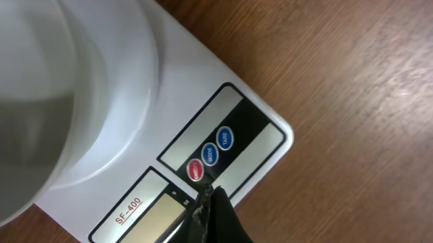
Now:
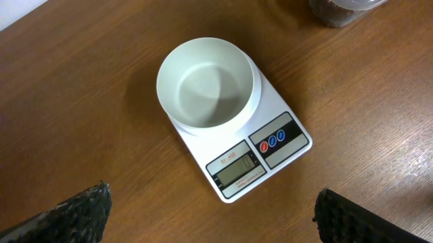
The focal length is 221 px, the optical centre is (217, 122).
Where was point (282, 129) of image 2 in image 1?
[225, 124]
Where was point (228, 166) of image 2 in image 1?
[134, 225]
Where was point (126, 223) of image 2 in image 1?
out of view
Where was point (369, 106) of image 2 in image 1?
[398, 23]
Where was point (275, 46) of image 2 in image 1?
out of view
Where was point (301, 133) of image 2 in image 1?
[267, 122]
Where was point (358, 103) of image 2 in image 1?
[374, 22]
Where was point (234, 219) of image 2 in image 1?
out of view
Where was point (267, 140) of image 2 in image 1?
[199, 156]
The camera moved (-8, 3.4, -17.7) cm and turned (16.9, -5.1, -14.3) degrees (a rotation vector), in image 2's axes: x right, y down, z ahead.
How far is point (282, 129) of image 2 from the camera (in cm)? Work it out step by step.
Same point in image 1: (225, 124)
Lens distortion: small
Without the rotation = (225, 124) rotated by (-16.9, 5.1, 14.3) degrees = (236, 196)
Disparity in y = 196 - 129 = 67 px
Pixels from centre = 196 - 122 = 74 px
Depth = (focal length × move down - pixels from centre × move ahead) / disparity = (221 × 3.4 - 74 × (-17.7)) / 67 = (751.4 - (-1309.8)) / 67 = 2061.2 / 67 = 30.8 cm
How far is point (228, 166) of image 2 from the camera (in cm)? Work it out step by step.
Same point in image 1: (134, 225)
Lens distortion: small
Without the rotation = (134, 225) rotated by (-16.9, 5.1, 14.3) degrees = (107, 285)
Disparity in x = 107 - 228 = -121 px
Pixels from centre = 107 - 217 = -110 px
Depth = (focal length × move right - pixels from centre × move ahead) / disparity = (221 × (-8) - (-110) × (-17.7)) / (-121) = (-1768 - 1947) / (-121) = -3715 / (-121) = 30.7 cm
